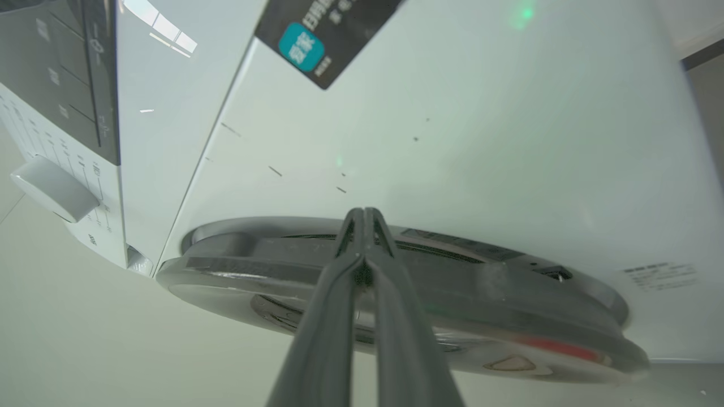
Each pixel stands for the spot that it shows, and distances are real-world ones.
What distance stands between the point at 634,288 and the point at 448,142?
178 millimetres

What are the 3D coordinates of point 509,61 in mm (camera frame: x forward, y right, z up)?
(88, 48, 45)

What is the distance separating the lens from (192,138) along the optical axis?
0.471 ft

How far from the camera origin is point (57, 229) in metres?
0.317

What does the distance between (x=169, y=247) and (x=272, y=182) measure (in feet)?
0.572

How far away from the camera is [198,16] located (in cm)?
9.6

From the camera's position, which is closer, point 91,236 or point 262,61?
point 262,61

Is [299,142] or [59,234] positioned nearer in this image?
[299,142]

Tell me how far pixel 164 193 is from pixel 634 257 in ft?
0.974

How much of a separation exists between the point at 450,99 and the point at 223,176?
130 millimetres

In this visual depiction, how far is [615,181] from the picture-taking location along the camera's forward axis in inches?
4.61

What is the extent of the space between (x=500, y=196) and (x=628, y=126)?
5.3 centimetres

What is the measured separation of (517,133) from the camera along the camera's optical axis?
0.106 metres

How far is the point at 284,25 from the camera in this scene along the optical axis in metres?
0.093

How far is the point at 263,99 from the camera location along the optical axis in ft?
0.381

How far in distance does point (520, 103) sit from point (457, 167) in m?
0.034

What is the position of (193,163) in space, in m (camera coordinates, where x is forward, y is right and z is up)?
(0.159, -0.094, 0.022)

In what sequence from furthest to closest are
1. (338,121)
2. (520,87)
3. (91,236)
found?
(91,236) → (338,121) → (520,87)

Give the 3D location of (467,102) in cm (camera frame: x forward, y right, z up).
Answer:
(9.9, 3.9, 3.6)

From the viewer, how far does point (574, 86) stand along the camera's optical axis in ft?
0.291

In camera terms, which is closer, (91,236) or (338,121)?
(338,121)

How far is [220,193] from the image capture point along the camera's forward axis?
0.577ft

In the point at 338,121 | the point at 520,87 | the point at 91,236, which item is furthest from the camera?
the point at 91,236
